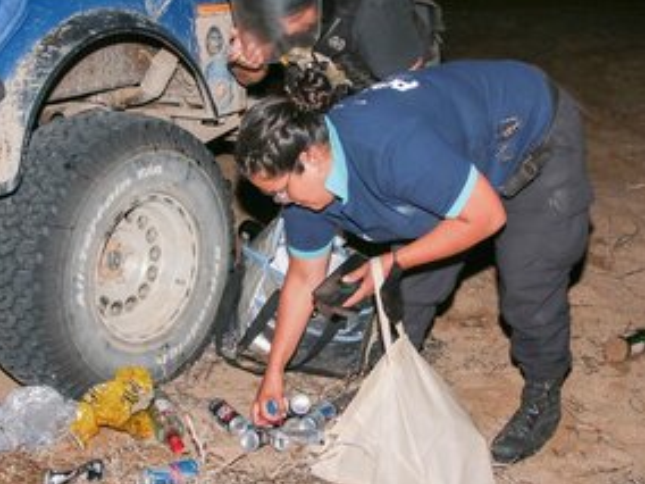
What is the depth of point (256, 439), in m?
2.857
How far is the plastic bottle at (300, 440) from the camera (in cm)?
292.6
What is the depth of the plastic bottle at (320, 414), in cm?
302.9
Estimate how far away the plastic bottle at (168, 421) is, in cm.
291.8
